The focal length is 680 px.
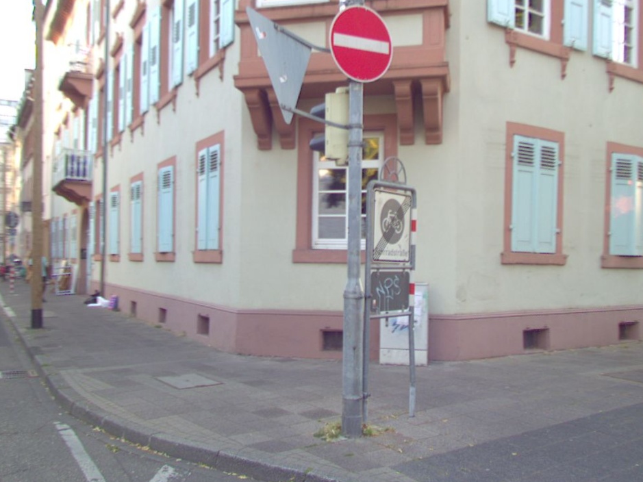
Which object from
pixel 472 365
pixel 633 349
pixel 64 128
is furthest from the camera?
pixel 64 128

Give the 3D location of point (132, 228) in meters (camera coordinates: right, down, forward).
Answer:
(-4.46, -0.29, 15.80)

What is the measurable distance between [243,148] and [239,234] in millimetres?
1180

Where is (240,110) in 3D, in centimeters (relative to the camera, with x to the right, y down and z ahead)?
(-118, -181, 972)

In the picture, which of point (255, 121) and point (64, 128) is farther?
point (64, 128)

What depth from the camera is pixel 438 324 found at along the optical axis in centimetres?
897

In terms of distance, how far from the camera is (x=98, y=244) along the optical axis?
20864 mm

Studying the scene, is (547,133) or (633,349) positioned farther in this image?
(633,349)

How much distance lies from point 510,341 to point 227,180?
463cm

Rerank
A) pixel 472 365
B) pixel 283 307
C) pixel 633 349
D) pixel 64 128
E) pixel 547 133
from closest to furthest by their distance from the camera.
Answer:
pixel 472 365 → pixel 283 307 → pixel 547 133 → pixel 633 349 → pixel 64 128

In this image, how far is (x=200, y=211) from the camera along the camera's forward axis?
443 inches

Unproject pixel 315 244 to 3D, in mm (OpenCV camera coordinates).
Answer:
(-97, 51, 9570)

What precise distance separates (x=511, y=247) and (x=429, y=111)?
2.33m

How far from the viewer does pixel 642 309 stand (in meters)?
11.7

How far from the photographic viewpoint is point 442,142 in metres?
9.03

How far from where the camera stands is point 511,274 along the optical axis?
9.69 meters

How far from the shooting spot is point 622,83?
37.6 ft

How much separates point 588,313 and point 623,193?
80.4 inches

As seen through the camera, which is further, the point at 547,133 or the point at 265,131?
the point at 547,133

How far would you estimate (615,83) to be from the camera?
11.3 metres

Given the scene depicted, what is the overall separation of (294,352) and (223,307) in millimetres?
1451

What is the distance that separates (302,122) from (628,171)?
18.2 ft

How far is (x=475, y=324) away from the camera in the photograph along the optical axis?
359 inches
